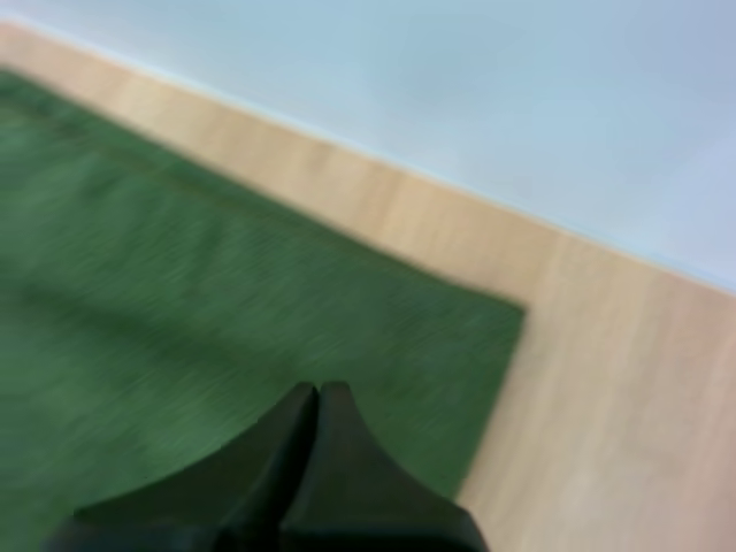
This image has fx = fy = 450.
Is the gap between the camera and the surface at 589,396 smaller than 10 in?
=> yes
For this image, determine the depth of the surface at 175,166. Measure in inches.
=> 9.5 in
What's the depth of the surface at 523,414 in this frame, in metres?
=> 0.194 m
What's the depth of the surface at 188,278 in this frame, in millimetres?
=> 223 mm
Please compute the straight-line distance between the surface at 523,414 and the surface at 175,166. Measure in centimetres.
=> 21.7 cm
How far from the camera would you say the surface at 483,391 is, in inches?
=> 7.7 in
